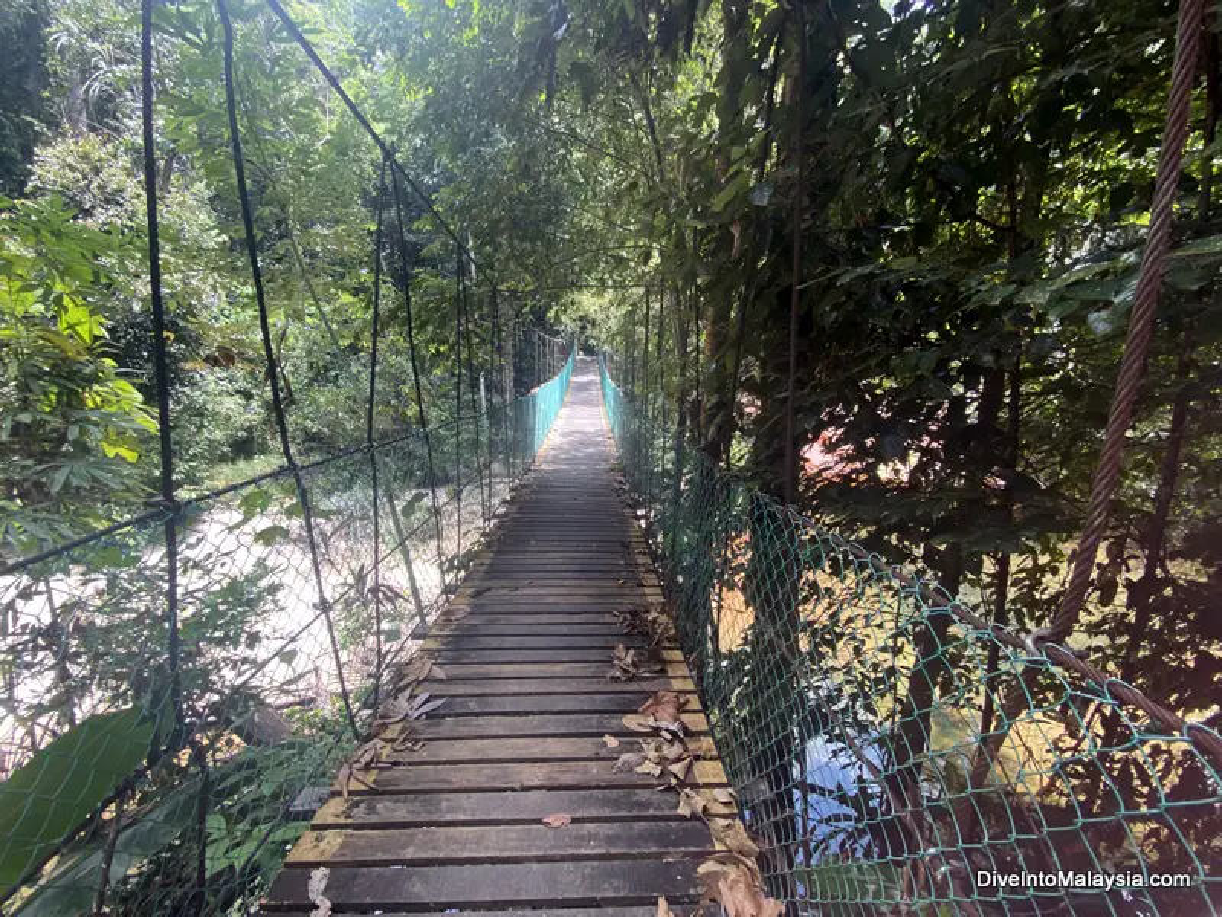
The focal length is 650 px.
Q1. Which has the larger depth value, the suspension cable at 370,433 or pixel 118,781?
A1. The suspension cable at 370,433

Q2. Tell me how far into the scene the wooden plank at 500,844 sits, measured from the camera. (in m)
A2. 1.58 metres

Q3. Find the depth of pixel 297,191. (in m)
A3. 2.92 metres

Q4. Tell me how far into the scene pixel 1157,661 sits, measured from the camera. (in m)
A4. 1.62 metres

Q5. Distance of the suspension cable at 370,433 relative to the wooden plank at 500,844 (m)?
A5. 1.30 metres

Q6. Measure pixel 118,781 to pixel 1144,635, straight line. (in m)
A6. 2.43 metres

